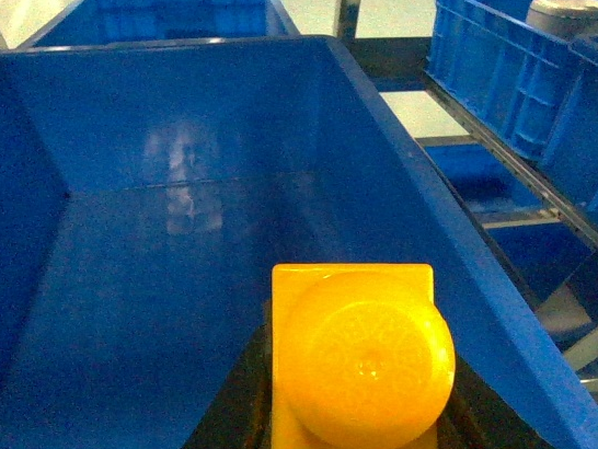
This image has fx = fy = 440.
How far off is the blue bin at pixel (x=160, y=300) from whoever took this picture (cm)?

approximately 42.1 centimetres

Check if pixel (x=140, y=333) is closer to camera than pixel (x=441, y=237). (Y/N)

N

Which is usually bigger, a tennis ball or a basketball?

A basketball is bigger than a tennis ball.

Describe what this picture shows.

A rounded orange-yellow part of the gripper is held over a large blue bin, with more blue containers in the background.

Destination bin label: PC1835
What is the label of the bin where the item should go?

The item should go in the bin labelled PC1835.

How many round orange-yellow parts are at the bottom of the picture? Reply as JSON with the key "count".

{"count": 1}

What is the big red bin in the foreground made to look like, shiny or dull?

The bin is blue, not red.

